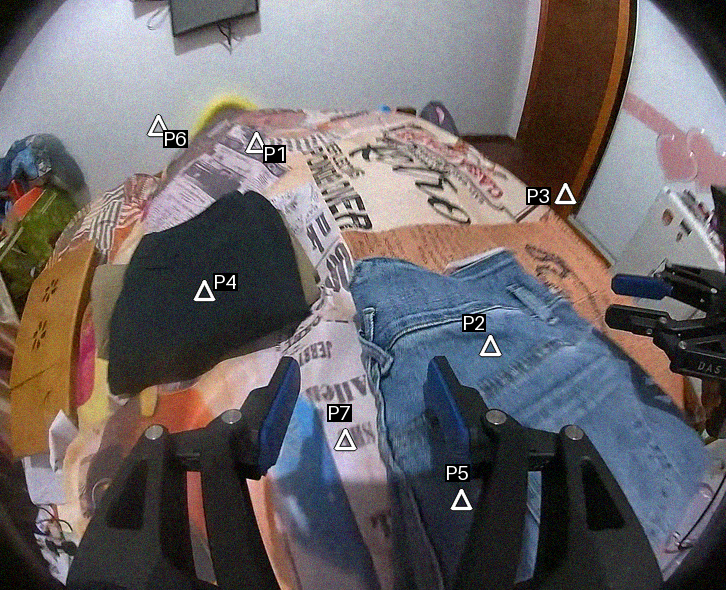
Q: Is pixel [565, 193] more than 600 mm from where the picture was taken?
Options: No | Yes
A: Yes
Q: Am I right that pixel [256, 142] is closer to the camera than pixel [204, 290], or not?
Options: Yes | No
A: No
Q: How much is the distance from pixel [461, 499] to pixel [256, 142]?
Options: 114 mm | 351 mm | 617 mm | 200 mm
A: 617 mm
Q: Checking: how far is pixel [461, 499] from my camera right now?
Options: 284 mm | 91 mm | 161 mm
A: 91 mm
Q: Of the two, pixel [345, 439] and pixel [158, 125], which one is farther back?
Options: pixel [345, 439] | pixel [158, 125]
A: pixel [158, 125]
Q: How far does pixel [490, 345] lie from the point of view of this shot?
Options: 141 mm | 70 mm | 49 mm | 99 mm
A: 141 mm
